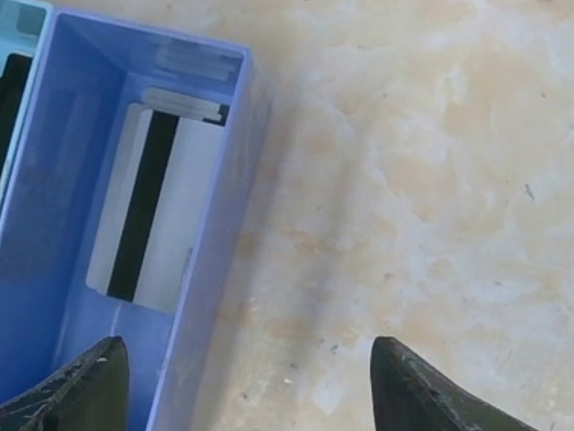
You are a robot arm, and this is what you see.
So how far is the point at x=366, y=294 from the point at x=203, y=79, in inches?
Best guess: 4.5 inches.

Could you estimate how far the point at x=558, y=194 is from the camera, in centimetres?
Somewhere near 27.7 centimetres.

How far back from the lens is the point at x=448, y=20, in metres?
Approximately 0.290 metres.

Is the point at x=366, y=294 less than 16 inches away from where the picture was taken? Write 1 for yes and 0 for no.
1

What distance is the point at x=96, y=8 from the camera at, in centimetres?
About 31.3 centimetres from the camera.

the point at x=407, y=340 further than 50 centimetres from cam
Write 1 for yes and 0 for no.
0

